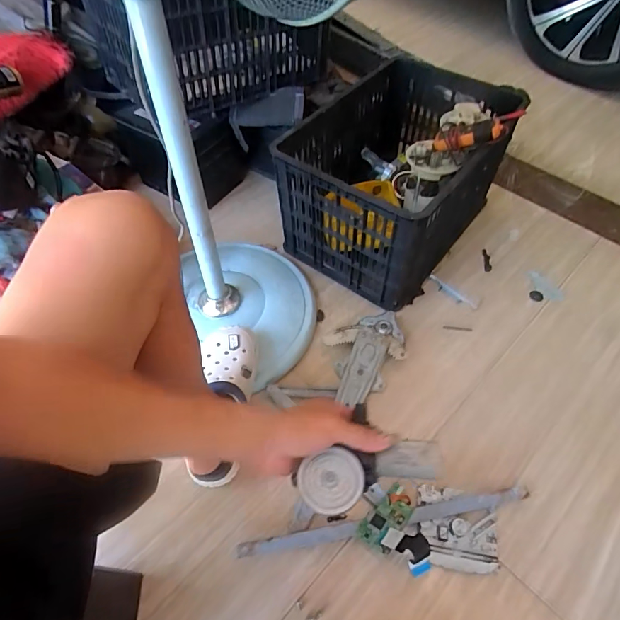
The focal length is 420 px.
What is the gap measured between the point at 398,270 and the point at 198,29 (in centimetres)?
59.2

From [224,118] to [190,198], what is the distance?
0.45 meters

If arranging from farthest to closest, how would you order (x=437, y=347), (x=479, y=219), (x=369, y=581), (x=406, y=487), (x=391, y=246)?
(x=479, y=219)
(x=437, y=347)
(x=391, y=246)
(x=406, y=487)
(x=369, y=581)

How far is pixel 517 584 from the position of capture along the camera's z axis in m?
0.60

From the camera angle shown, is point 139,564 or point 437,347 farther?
point 437,347

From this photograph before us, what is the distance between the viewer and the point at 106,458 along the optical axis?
34.2 centimetres

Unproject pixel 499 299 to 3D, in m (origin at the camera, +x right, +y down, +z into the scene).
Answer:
(0.408, -0.022, 0.895)

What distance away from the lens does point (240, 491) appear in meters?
0.67

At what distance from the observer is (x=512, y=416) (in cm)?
74.3

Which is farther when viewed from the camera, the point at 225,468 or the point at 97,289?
the point at 225,468

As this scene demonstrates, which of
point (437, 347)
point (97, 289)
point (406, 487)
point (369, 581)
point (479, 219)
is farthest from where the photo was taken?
point (479, 219)

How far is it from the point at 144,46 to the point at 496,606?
0.85 meters

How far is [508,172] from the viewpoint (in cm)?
111.7

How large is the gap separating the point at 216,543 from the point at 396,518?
27.5cm

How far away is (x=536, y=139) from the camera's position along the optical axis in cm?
126.1

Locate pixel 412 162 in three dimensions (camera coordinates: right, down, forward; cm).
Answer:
(20.8, -29.8, 83.9)

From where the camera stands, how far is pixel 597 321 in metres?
0.86

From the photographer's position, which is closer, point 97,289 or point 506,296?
point 97,289

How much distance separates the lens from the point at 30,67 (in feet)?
3.05

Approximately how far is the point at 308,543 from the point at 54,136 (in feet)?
3.52

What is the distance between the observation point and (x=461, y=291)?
91.1 cm

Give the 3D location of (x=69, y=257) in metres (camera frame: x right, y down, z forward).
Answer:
(-0.196, -0.043, 0.338)

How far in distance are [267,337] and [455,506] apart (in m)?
0.44
